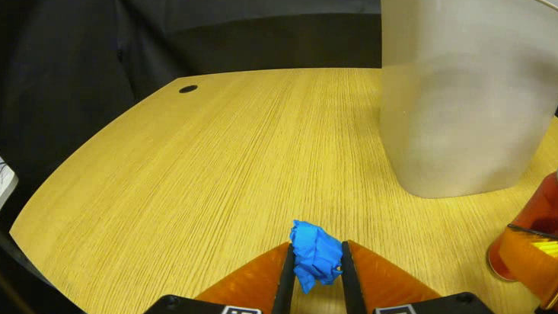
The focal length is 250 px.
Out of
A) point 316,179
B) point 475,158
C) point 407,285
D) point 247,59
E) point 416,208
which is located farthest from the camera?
point 247,59

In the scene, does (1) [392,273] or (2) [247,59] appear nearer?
(1) [392,273]

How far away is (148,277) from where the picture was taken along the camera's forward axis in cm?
19.6

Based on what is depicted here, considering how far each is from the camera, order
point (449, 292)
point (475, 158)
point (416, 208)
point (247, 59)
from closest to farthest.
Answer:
1. point (449, 292)
2. point (475, 158)
3. point (416, 208)
4. point (247, 59)

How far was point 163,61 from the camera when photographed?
0.69 m

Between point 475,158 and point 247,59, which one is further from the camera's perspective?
point 247,59

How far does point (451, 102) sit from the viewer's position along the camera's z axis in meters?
0.14

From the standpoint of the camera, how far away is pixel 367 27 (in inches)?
19.94

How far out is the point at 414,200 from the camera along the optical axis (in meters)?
0.23

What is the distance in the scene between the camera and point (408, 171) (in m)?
0.22

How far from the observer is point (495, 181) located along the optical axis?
0.635ft

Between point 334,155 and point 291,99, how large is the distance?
213 millimetres

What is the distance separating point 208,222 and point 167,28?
27.47 inches

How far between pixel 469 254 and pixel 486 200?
0.09m

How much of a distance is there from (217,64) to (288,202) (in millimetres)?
573

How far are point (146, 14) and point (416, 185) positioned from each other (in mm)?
891

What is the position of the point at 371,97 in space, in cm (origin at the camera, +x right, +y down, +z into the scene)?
(18.2, -13.7, 44.9)

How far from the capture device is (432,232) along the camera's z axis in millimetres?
194

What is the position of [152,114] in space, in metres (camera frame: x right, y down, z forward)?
(-0.312, -0.111, 0.528)

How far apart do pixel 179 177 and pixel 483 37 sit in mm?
375

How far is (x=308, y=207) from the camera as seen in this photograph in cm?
25.2

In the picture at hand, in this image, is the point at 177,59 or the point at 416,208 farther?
the point at 177,59

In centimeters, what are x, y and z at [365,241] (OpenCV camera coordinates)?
(7.8, 9.1, 20.4)
